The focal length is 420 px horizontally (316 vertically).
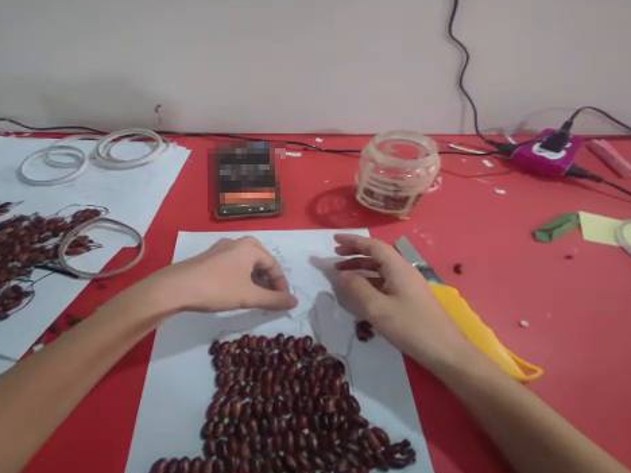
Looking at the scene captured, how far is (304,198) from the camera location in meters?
0.515

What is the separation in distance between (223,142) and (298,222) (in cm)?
20.7

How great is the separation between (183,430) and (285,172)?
350 mm

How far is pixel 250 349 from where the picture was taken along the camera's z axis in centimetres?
39.5

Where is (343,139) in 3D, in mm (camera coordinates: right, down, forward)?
(43, -187, 603)

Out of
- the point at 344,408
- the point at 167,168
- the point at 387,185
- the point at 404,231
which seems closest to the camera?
the point at 344,408

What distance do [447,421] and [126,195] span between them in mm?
432

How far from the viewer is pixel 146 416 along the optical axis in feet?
1.183

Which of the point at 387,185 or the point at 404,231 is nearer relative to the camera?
the point at 387,185

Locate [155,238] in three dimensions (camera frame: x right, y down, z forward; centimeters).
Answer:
(-17.5, 0.3, 46.7)

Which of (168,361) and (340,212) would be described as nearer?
(168,361)

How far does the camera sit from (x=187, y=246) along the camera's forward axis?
0.463 meters

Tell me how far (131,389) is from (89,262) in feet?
0.540

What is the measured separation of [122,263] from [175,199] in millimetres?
117

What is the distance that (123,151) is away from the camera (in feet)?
1.818

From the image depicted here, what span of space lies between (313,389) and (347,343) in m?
0.055

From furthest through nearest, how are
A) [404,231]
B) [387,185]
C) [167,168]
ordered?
[167,168] → [404,231] → [387,185]

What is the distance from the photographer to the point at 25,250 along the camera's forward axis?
1.452 feet

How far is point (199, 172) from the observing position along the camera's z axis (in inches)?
21.16

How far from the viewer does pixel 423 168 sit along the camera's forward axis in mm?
431

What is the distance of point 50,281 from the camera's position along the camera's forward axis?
1.388ft

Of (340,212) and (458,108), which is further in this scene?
(458,108)

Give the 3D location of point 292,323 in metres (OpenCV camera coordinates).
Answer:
(-0.021, 0.100, 0.414)
